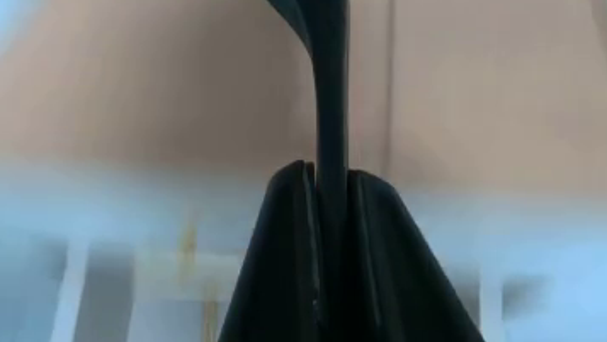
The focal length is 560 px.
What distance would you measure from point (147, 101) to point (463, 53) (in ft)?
0.441

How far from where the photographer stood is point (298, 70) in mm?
237

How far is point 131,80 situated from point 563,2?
0.191 meters

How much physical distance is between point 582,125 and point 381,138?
3.22 inches

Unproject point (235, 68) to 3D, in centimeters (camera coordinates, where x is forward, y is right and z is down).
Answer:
(23.6, -2.9, -4.3)

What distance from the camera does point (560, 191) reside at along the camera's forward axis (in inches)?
8.69

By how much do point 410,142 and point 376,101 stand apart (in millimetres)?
22

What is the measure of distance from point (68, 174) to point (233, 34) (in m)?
0.090

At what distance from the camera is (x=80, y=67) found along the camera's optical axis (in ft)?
0.761

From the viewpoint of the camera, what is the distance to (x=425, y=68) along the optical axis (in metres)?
0.238

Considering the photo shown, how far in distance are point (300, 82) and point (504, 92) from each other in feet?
0.277

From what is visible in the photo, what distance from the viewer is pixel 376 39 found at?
24.4cm

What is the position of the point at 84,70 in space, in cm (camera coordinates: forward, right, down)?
(23.1, -9.1, -4.2)

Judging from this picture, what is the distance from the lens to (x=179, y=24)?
244 mm

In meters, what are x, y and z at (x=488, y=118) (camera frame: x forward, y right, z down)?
(0.229, 0.075, -0.021)

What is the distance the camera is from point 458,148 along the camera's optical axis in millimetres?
224

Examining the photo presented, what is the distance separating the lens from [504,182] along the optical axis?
220mm

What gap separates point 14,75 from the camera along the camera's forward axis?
228mm
